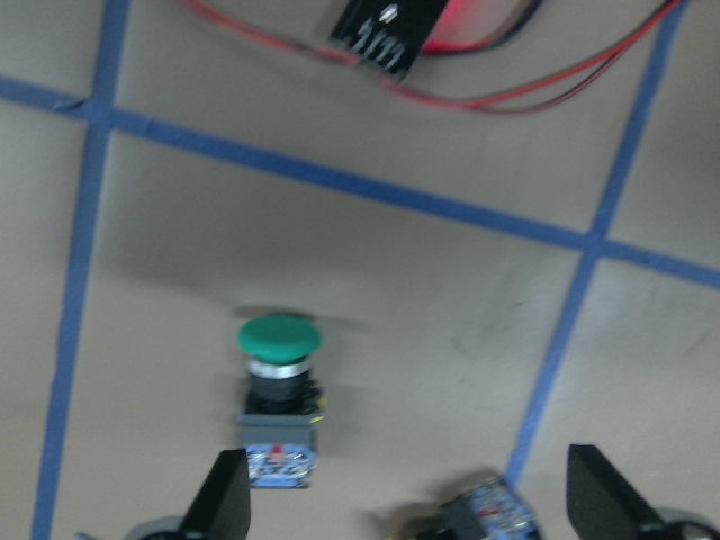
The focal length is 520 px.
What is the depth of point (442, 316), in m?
0.267
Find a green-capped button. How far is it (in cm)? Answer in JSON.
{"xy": [278, 340], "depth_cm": 23.1}
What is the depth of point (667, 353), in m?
0.283
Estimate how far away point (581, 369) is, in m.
0.281
